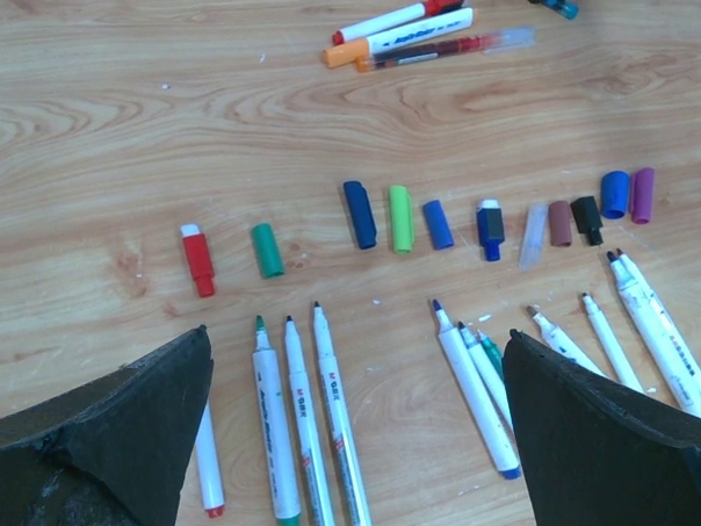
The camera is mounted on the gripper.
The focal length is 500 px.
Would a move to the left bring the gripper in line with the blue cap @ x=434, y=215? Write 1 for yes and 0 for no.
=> 0
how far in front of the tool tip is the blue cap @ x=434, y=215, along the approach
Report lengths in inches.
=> 6.0in
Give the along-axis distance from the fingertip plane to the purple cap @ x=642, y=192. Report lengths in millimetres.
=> 195mm
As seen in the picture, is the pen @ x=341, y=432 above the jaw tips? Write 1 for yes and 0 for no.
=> 0
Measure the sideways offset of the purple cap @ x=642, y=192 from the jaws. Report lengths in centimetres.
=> right by 20.0cm
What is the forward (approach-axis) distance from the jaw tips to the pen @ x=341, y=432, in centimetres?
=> 2.7cm
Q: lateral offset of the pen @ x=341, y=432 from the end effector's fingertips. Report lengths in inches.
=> left by 0.4in
